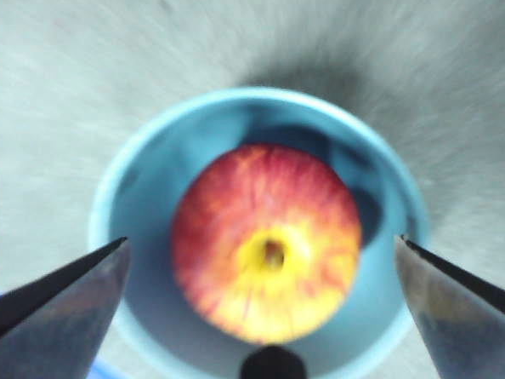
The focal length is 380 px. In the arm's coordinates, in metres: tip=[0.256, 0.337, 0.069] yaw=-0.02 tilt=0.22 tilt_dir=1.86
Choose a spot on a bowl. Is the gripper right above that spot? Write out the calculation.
Bowl: at (134, 201)
Spot straight below the gripper: (267, 247)
Offset right in the picture ≈ -0.053 m
Offset up in the picture ≈ 0.011 m
Picture right, in the arm's axes = (cos(yaw), sin(yaw)) = (cos(-0.02), sin(-0.02)) = (1.000, -0.020)
Picture up, in the arm's axes = (-sin(yaw), cos(yaw)) = (0.020, 1.000)
Move = offset right * picture right + offset up * picture up = -0.053 * (1.000, -0.020) + 0.011 * (0.020, 1.000) = (-0.053, 0.012) m
Target = tip + move = (0.256, 0.337) + (-0.053, 0.012) = (0.203, 0.349) m
Length of the move = sqrt((-0.053)^2 + 0.012^2) = 0.054 m
Lined up (within 0.02 m)? 0.054 >= 0.02, so no
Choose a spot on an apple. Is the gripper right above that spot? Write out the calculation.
Apple: at (267, 243)
Spot straight below the gripper: (267, 247)
Offset right in the picture ≈ 0.000 m
Offset up in the picture ≈ 0.001 m
Picture right, in the arm's axes = (cos(yaw), sin(yaw)) = (cos(-0.02), sin(-0.02)) = (1.000, -0.020)
Picture up, in the arm's axes = (-sin(yaw), cos(yaw)) = (0.020, 1.000)
Move = offset right * picture right + offset up * picture up = 0.000 * (1.000, -0.020) + 0.001 * (0.020, 1.000) = (0.000, 0.001) m
Target = tip + move = (0.256, 0.337) + (0.000, 0.001) = (0.256, 0.338) m
Length of the move = sqrt(0.000^2 + 0.001^2) = 0.001 m
Lined up (within 0.02 m)? 0.001 < 0.02, so yes
